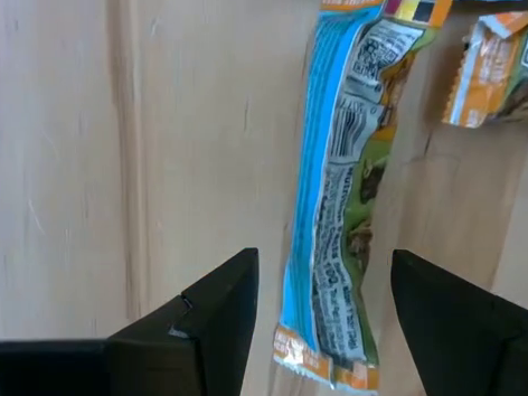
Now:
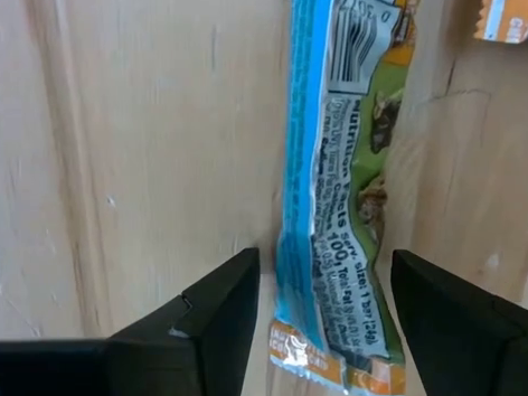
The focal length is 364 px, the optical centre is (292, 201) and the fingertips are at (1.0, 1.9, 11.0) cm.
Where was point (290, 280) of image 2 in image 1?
[293, 295]
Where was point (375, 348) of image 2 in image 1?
[356, 352]
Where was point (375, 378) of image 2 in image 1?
[355, 376]
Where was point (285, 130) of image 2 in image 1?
[297, 181]
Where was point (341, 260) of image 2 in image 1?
[332, 283]
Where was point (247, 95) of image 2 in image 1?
[270, 151]
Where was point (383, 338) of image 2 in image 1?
[361, 345]
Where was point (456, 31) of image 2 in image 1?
[430, 115]
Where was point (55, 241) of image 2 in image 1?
[114, 250]
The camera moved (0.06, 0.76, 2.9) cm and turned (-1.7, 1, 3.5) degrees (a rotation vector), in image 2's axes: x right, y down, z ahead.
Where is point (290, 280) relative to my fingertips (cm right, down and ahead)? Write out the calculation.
Same point in image 1: (293, 295)
Lens distortion: small
With the camera's turn undone = (293, 295) rotated by (1.7, -1, -3.5) degrees = (292, 284)
Parallax in y = 284 - 280 = 4 px, too small to triangulate
Estimated depth ≈ 9.3 cm
Right of the camera = (x - centre x) × depth / focal length = (290 - 292) × 9.3 / 364 = -0.1 cm
Down from the camera = (y - centre y) × depth / focal length = (280 - 201) × 9.3 / 364 = 2.0 cm
Offset = (right, down, depth) - fingertips = (-0.1, 2.0, 9.3) - (1.0, 1.9, 11.0) = (-1.1, 0.1, -1.7) cm
If I closed now, would that point be between the fingertips? yes
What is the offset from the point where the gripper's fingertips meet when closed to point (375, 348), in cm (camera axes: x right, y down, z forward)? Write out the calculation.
Same point in image 1: (356, 352)
Lens distortion: small
With the camera's turn undone = (356, 352) rotated by (1.7, -1, -3.5) degrees = (357, 335)
Parallax in x = 357 - 375 = -18 px
Pixels from centre = 357 - 292 = 65 px
Depth = (focal length × move right - pixels from centre × move ahead) / parallax = (364 × 0.06 - 65 × 2.9) / (-18) = (21.84 - 188.5) / (-18) = -166.66 / (-18) = 9.3 cm
Right of the camera = (x - centre x) × depth / focal length = (375 - 292) × 9.3 / 364 = 2.1 cm
Down from the camera = (y - centre y) × depth / focal length = (348 - 201) × 9.3 / 364 = 3.8 cm
Offset = (right, down, depth) - fingertips = (2.1, 3.8, 9.3) - (1.0, 1.9, 11.0) = (1.1, 1.9, -1.7) cm
If I closed now, would that point be between the fingertips? maybe
